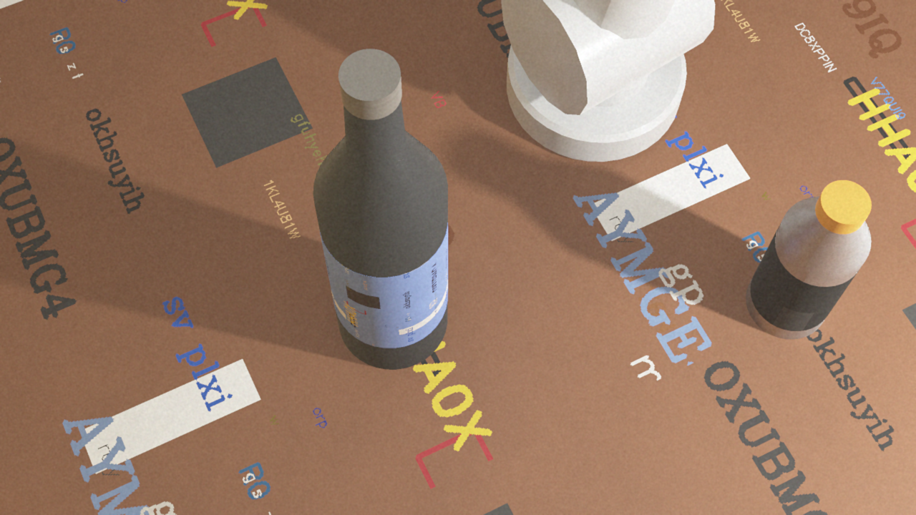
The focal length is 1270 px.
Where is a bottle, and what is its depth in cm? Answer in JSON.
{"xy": [811, 261], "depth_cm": 78.4}
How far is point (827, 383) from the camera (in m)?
0.867
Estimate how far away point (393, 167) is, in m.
0.666
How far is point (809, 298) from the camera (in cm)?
81.8
